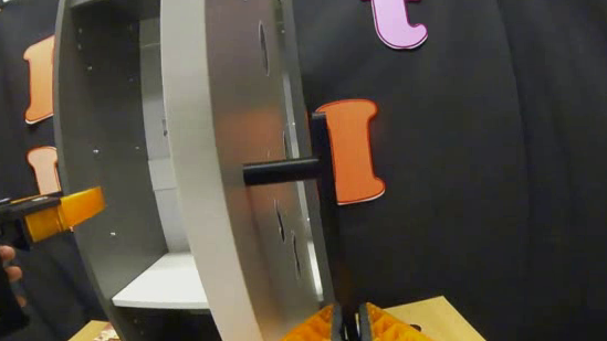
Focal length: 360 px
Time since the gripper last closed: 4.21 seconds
1. What distance is the cabinet door seen at column 206, row 71 from the camera at? Tell me briefly.
That's 0.098 m.
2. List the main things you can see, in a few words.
Open cabinet, door handle, shelf, cut-out letters, backdrop, gripper fingers
3. I need the actual distance from point column 576, row 16 to the cabinet door seen at column 206, row 71, not the on-screen one. Tell me briefly.
Straight line: 0.931 m.
4. Depth estimate for point column 576, row 16, please. Tell me briefly.
0.592 m from the camera.
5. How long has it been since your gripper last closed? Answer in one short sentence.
It has been 4.21 seconds since my gripper last closed.
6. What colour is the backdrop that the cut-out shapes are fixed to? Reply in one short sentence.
The backdrop is black.
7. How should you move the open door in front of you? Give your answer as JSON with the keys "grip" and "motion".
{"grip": "hold the bar handle firmly", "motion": "swing it slowly along its hinge arc without forcing it"}
